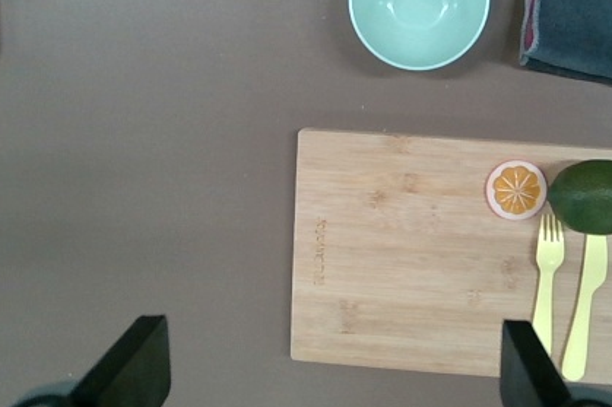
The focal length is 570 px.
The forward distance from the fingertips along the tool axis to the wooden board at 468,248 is 37.2 cm.
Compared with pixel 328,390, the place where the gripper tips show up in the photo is higher.
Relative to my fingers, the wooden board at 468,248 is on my right.
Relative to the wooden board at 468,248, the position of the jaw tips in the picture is lower.
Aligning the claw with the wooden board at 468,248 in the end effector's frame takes 10.2 cm to the right and 10.1 cm down.
